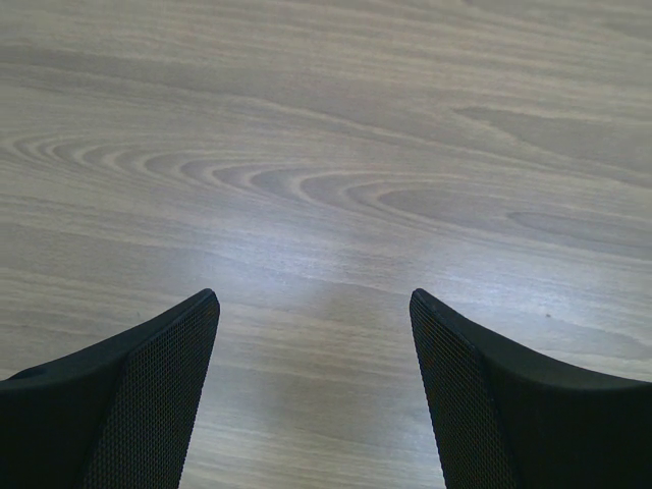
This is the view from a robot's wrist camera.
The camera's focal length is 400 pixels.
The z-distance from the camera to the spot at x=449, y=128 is 295mm.
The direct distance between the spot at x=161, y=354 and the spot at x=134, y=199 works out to 213mm.
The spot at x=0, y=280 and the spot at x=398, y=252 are 277mm apart.
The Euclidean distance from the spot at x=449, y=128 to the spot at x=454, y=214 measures 65mm.
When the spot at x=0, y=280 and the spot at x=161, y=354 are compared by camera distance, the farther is the spot at x=0, y=280.
